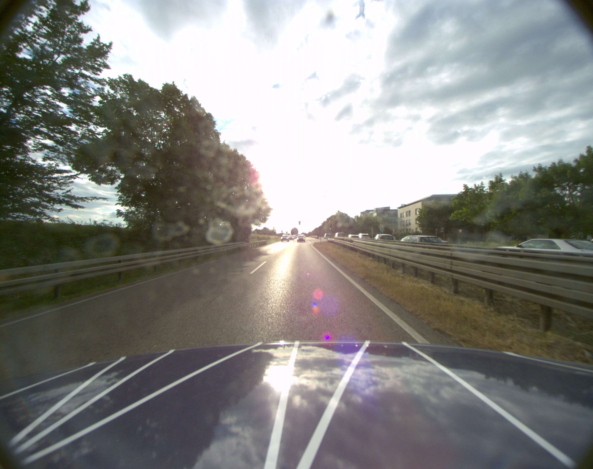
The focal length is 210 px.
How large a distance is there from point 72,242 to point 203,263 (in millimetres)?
6203

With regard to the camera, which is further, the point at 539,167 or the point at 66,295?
the point at 539,167

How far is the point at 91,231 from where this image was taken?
11495 millimetres

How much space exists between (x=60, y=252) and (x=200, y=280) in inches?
287

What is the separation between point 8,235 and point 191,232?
37.0 feet

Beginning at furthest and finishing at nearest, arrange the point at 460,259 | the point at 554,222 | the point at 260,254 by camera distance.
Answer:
the point at 554,222 > the point at 260,254 > the point at 460,259

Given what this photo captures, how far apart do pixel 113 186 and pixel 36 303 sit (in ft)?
40.5

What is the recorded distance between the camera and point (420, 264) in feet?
21.1

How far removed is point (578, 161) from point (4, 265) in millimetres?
41363

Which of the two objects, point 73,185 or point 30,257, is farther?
point 73,185

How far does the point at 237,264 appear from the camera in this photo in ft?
40.3

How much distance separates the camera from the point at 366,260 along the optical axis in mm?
12532

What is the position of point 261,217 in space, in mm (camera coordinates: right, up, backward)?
(-5999, 3237, -34434)

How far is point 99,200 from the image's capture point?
36.9 ft

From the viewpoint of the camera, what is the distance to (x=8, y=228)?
8.04 meters

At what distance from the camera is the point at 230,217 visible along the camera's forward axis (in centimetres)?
2528

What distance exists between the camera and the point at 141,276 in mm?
9371

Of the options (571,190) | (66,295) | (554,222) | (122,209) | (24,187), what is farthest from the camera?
(554,222)

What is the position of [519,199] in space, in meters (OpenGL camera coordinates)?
(23.56, 3.98, -22.13)

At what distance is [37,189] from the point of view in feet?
31.4

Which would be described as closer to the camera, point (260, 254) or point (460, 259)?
point (460, 259)

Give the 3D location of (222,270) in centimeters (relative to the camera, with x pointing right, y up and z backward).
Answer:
(-374, -166, -1043)

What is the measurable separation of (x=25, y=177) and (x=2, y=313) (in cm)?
693
